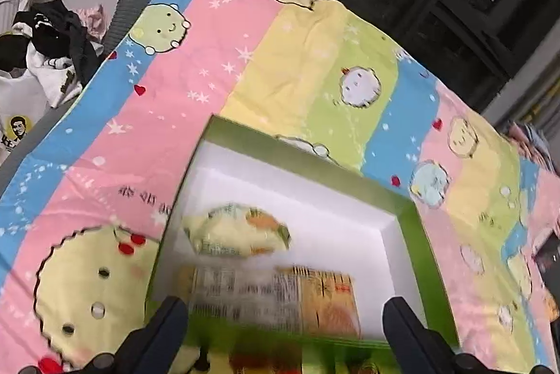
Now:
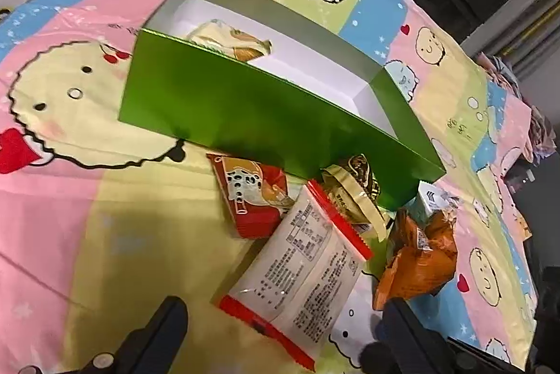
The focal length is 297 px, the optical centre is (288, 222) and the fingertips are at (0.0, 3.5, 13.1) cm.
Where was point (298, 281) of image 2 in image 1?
out of view
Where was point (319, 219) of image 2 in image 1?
out of view
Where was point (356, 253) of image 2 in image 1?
out of view
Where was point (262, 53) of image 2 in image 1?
[280, 249]
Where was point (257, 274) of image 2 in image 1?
out of view
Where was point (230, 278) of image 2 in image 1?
out of view
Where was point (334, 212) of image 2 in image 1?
out of view
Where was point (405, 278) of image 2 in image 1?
out of view
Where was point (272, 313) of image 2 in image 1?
out of view
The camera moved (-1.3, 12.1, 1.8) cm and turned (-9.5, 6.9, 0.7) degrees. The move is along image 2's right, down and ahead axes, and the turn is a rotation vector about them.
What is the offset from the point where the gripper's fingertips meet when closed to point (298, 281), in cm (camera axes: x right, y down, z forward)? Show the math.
Match in image 1: out of view, so can't triangulate
Depth ≈ 15.6 cm
Right of the camera = (x − centre x) × depth ÷ focal length = (298 − 288) × 15.6 ÷ 297 = 0.5 cm
Down from the camera = (y − centre y) × depth ÷ focal length = (281 − 222) × 15.6 ÷ 297 = 3.1 cm
Offset = (right, down, depth) − fingertips = (0.5, 3.1, 15.6) − (0.0, 3.5, 13.1) = (0.5, -0.4, 2.5) cm
Between the fingers? no
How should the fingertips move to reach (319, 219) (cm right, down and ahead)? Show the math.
Match in image 1: out of view, so can't triangulate
Depth ≈ 17.5 cm
Right of the camera = (x − centre x) × depth ÷ focal length = (319 − 288) × 17.5 ÷ 297 = 1.8 cm
Down from the camera = (y − centre y) × depth ÷ focal length = (219 − 222) × 17.5 ÷ 297 = -0.2 cm
Offset = (right, down, depth) − fingertips = (1.8, -0.2, 17.5) − (0.0, 3.5, 13.1) = (1.8, -3.7, 4.4) cm
Between the fingers? no
